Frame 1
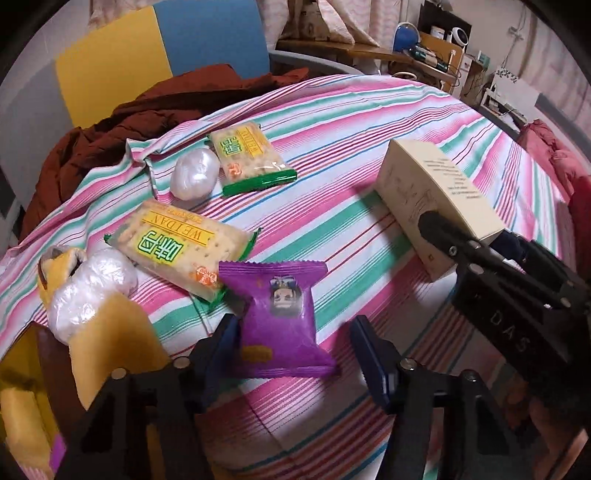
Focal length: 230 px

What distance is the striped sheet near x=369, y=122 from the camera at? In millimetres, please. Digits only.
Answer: 251
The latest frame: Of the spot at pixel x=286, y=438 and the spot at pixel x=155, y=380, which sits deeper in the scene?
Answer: spot at pixel x=286, y=438
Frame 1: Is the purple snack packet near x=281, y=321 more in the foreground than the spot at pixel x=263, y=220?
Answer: yep
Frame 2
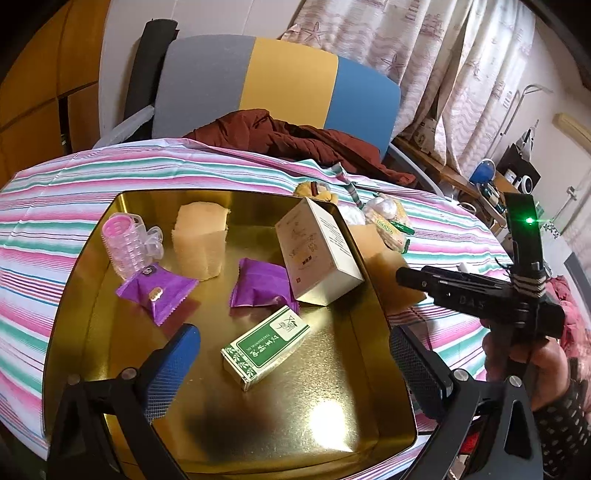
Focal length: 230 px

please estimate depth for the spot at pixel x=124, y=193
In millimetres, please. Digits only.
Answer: 203
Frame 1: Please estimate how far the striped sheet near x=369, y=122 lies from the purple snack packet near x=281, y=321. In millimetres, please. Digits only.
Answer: 278
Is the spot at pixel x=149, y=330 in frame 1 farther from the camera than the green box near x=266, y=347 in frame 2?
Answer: nope
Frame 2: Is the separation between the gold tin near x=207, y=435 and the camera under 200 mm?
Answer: yep
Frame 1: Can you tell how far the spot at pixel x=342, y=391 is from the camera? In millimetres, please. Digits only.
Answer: 104
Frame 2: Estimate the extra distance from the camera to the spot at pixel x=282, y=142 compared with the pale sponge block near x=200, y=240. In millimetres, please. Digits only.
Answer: 326
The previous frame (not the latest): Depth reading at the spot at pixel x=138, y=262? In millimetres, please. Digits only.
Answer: 121
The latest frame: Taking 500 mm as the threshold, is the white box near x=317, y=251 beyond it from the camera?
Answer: nope
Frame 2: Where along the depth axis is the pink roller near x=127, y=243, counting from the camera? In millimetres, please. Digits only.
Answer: 163
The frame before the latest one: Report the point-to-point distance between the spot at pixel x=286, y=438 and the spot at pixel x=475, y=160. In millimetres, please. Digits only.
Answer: 380
